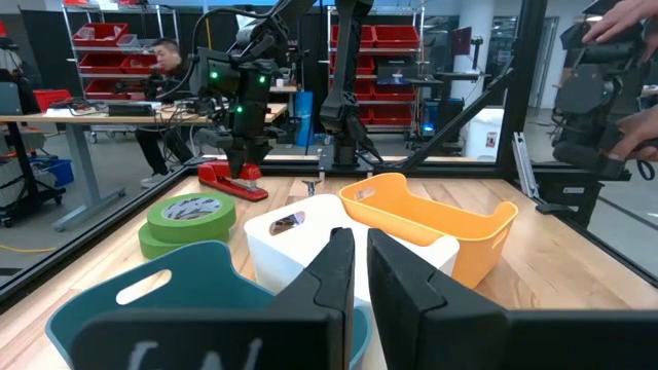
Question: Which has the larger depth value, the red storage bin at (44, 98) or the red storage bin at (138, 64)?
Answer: That would be the red storage bin at (138, 64).

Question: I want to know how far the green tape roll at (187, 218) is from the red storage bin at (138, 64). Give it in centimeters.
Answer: 445.5 cm

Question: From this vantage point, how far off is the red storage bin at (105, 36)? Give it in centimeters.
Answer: Approximately 392.7 cm.

